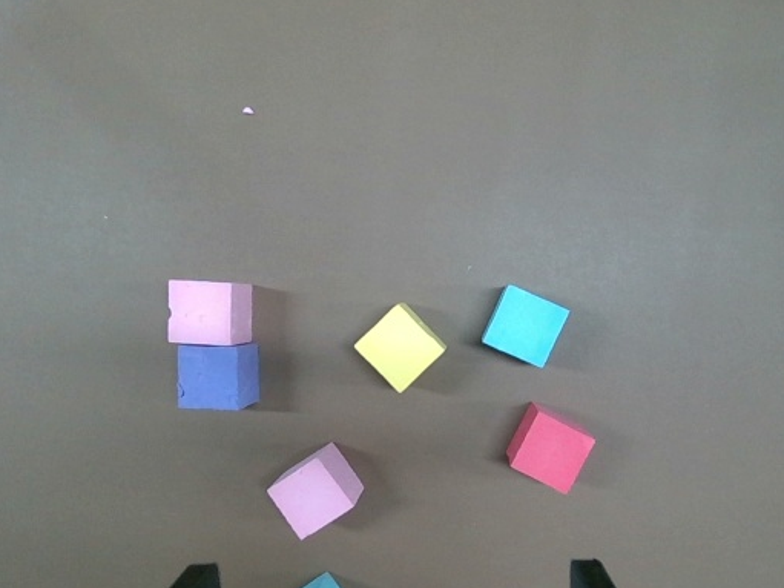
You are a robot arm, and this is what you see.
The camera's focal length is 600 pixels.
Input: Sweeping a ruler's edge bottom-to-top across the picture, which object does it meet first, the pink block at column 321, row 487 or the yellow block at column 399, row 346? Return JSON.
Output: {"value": "the pink block"}
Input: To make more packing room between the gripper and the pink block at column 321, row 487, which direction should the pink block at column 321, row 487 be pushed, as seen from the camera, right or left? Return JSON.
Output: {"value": "left"}
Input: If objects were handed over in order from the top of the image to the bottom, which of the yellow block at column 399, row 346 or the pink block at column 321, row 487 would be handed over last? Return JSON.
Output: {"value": "the pink block"}
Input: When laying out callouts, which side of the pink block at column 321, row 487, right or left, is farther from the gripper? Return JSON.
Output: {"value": "left"}
